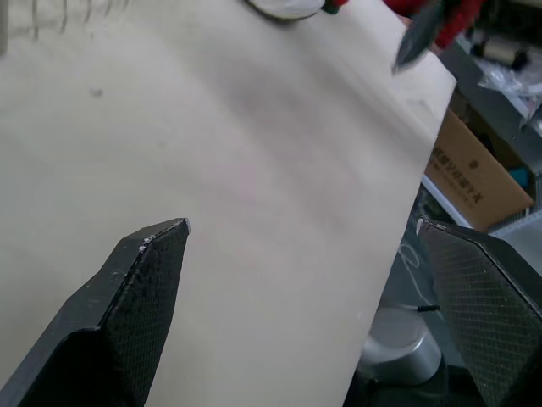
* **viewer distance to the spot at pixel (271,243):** 178 mm
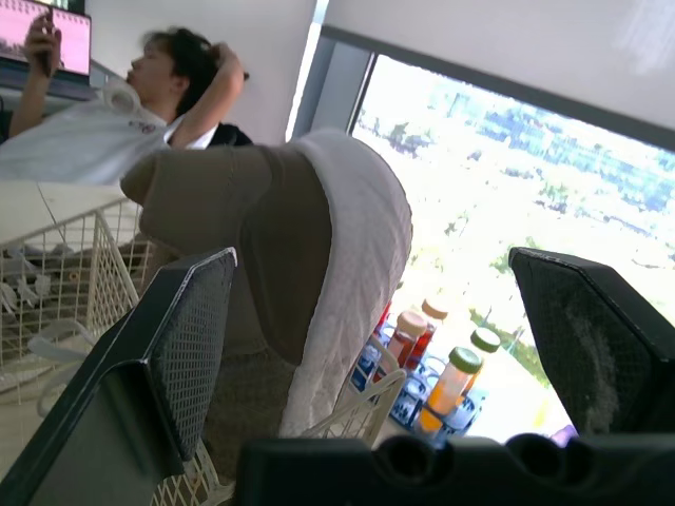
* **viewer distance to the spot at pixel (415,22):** 925 mm
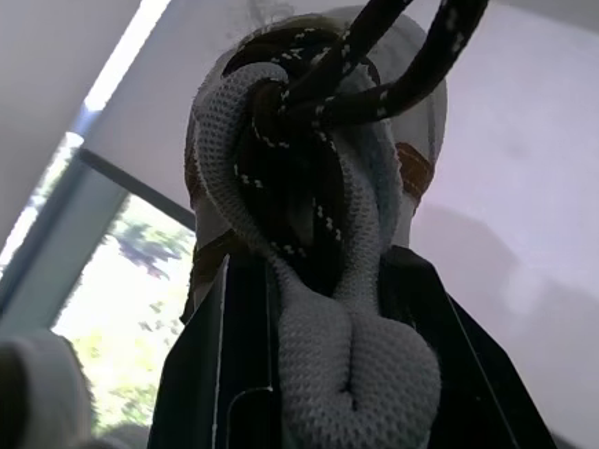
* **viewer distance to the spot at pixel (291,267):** 78 mm
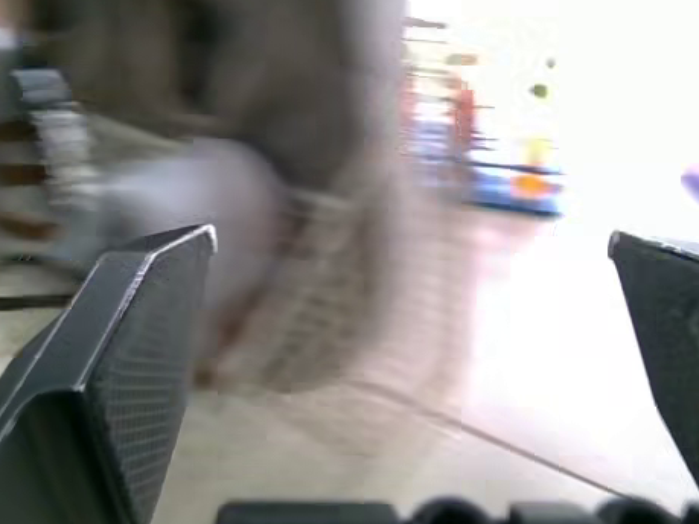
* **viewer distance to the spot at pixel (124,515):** 70 mm
